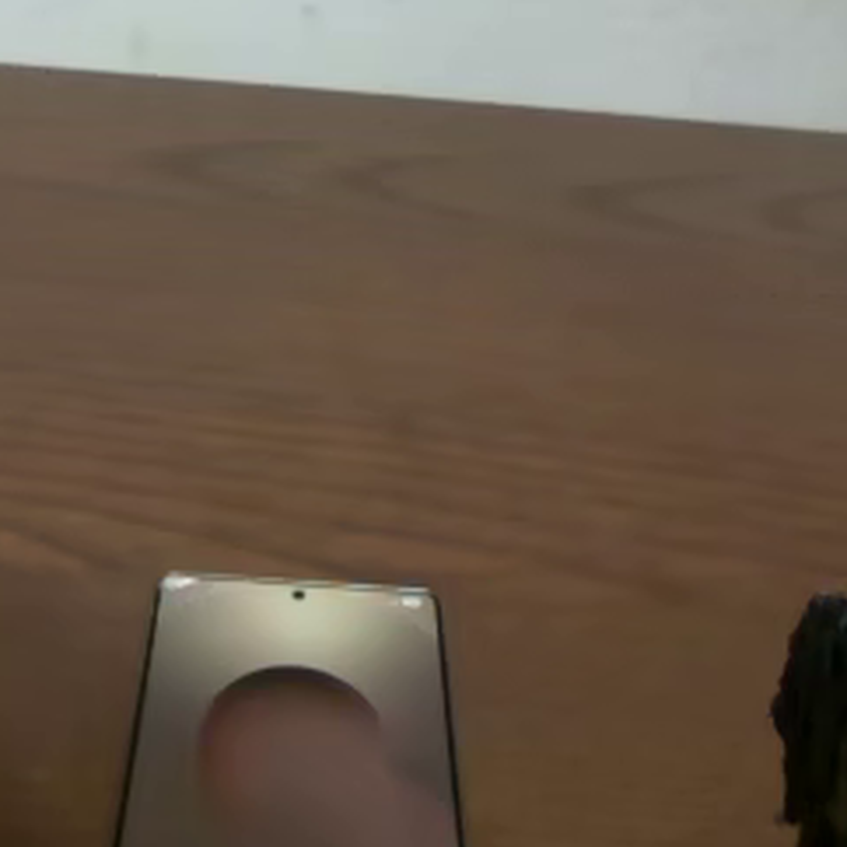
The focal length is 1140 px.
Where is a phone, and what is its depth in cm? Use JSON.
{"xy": [288, 785], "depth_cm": 26.9}
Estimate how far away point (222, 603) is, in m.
0.310
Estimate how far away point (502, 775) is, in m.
0.277
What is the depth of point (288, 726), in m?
0.283
